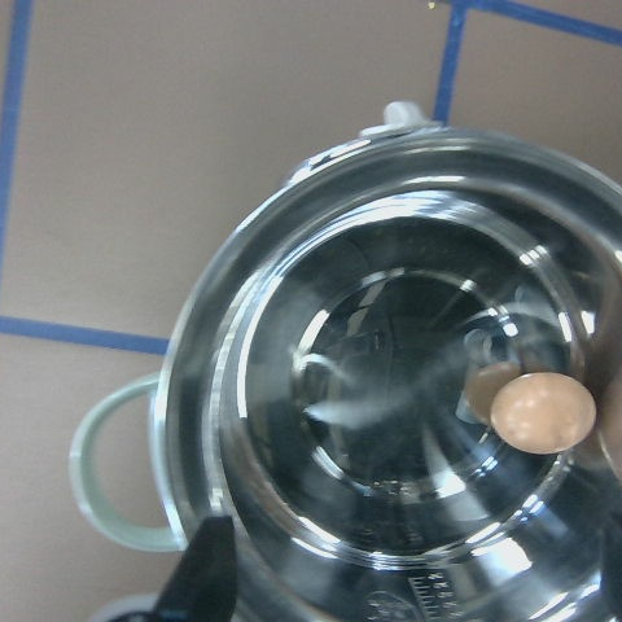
(1) Looking down the gripper's axis, how far ahead of the tips is the egg at 542,411?
Solution: 5.9 in
(2) lateral offset of the egg at 542,411 from the gripper fingers?
Solution: 3.1 in right
